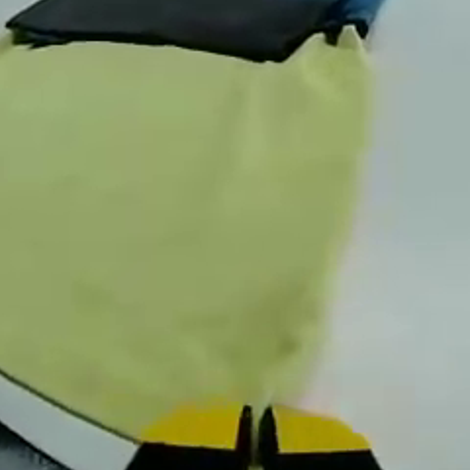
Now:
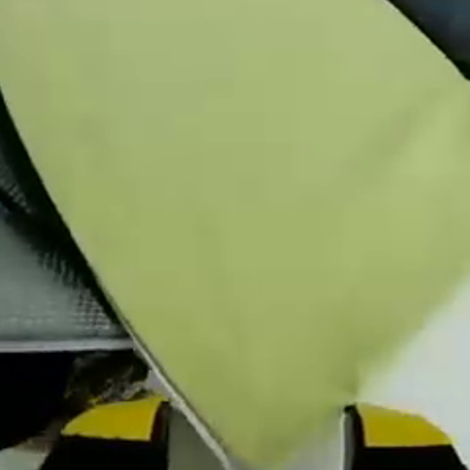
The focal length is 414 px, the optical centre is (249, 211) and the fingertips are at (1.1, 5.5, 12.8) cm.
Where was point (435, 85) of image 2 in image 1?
[237, 82]
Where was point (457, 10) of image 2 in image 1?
[229, 16]
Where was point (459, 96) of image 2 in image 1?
[260, 78]
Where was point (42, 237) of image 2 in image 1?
out of view
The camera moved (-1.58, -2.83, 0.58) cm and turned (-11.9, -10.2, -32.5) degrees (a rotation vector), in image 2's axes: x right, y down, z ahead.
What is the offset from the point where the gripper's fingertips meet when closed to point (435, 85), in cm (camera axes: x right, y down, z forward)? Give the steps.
In image 1: (237, 82)
Lens distortion: too large to triangulate
Depth: about 18.5 cm
Right of the camera: about 9.3 cm
Down from the camera: about -6.3 cm
Offset = (right, down, depth) - fingertips = (9.3, -6.3, 18.5) - (1.1, 5.5, 12.8) = (8.2, -11.8, 5.7) cm
Is that point where the fingertips would close? no
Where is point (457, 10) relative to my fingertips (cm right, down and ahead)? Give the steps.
In image 1: (229, 16)
Lens distortion: too large to triangulate
Depth: about 21.1 cm
Right of the camera: about 12.9 cm
Down from the camera: about -12.5 cm
Offset = (right, down, depth) - fingertips = (12.9, -12.5, 21.1) - (1.1, 5.5, 12.8) = (11.8, -18.0, 8.3) cm
Is that point where the fingertips would close? no
